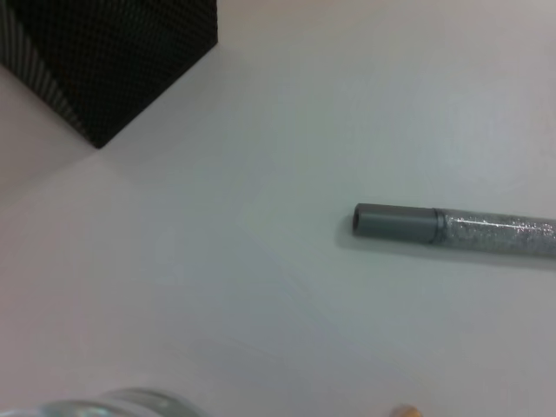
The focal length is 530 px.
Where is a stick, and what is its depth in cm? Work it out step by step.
Pixel: (452, 227)
Edge pixels: (452, 248), (456, 210)
Size in pixels = √((456 − 452)² + (248 − 210)²) = 38 px
Actual size ≈ 1.5 cm
Depth = focal length × actual size / size in pixels = 530 × 1.5 / 38 = 20.9 cm
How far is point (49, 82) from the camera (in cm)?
17.5
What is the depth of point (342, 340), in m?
0.200
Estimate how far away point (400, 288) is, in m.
0.208
